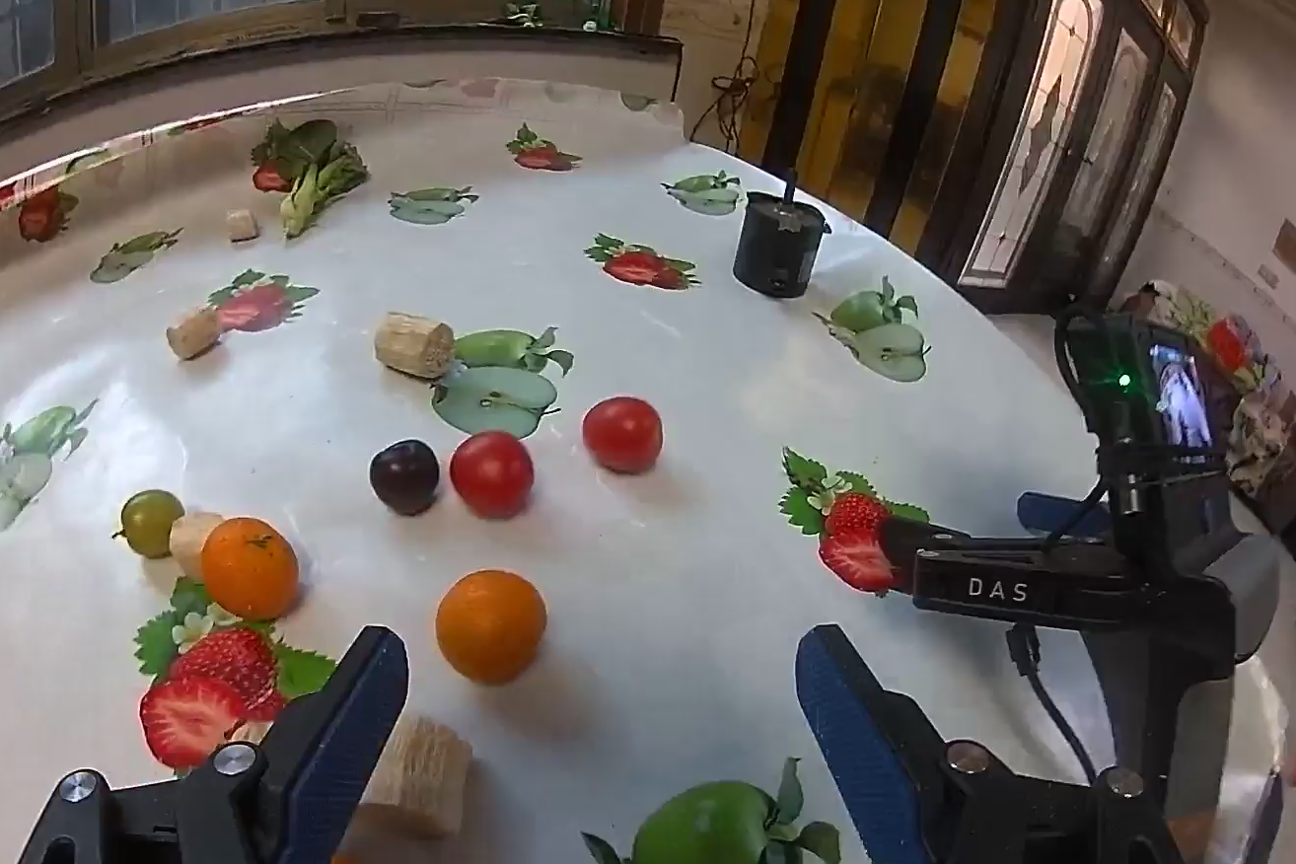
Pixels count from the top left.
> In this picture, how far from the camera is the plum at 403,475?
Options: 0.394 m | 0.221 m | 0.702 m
0.221 m
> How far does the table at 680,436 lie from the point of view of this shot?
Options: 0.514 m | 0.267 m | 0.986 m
0.267 m
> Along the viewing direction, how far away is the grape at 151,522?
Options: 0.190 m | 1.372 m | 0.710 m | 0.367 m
0.190 m
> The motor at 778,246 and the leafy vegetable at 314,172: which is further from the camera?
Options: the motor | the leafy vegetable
the leafy vegetable
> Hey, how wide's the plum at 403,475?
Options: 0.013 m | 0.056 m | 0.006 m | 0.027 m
0.027 m
